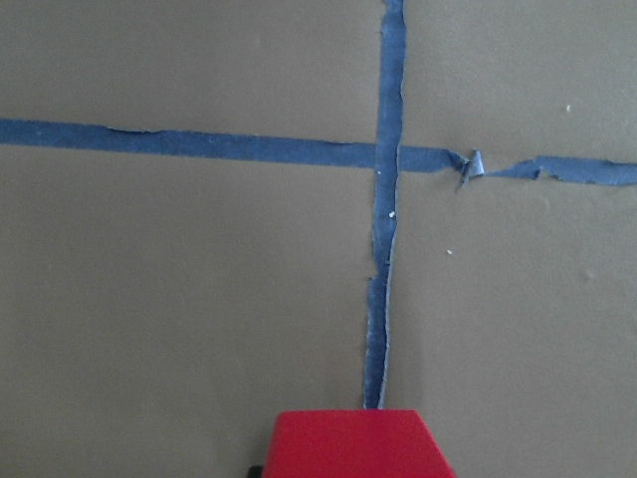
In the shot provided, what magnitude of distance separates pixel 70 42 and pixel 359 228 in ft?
0.44

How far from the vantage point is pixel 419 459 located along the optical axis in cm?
12.9

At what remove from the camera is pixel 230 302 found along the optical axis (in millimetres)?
177

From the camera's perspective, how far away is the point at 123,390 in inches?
6.86

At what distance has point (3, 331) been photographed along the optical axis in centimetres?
17.4

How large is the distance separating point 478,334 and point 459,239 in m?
0.04

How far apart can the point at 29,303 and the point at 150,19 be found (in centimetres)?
11.9

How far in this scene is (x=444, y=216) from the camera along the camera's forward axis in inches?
7.12

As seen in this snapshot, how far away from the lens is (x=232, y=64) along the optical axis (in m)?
0.18

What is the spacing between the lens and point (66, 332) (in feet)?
0.57

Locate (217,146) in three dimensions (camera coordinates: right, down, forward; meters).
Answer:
(-0.039, -0.037, 0.180)

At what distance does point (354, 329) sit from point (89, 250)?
0.347 feet

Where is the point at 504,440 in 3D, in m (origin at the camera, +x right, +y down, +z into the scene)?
(0.071, 0.076, 0.177)

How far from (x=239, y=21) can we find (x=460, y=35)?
88 millimetres

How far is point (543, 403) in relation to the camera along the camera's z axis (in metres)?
0.18

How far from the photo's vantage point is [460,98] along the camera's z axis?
18.3 centimetres

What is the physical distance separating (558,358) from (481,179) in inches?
2.98

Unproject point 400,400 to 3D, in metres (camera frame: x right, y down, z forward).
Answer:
(0.031, 0.061, 0.177)
